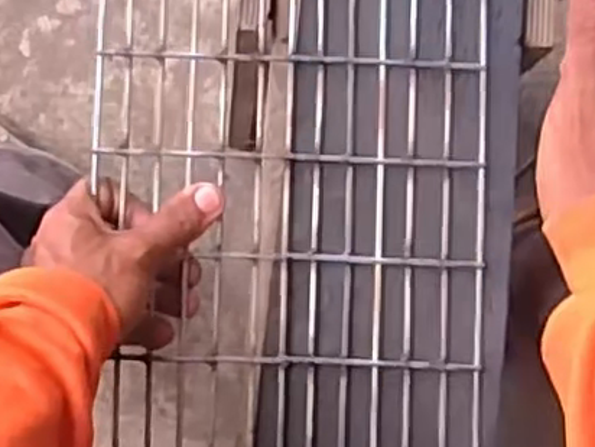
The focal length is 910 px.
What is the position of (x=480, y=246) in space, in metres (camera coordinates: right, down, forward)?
(0.101, 0.012, 0.515)

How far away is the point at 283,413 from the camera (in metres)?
0.509

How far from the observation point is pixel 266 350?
0.516m

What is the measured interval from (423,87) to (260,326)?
16.2 centimetres

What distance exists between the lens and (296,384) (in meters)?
0.509

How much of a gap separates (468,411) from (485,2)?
0.746ft

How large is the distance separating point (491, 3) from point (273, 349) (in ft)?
0.752

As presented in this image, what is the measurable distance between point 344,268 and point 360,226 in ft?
0.081

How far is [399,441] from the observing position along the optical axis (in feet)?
1.680

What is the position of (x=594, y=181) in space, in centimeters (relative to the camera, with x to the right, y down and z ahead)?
(11.6, -1.7, 36.3)

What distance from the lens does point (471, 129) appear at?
51.4 centimetres

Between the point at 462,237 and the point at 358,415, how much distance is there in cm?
11.3

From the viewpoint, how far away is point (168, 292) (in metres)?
0.507

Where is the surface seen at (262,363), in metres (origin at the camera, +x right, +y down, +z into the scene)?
(-0.020, 0.077, 0.511)

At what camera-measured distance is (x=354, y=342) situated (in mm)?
511

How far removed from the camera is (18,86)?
802 mm

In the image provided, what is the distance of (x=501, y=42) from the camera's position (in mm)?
515

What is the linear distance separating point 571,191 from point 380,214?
0.505 feet
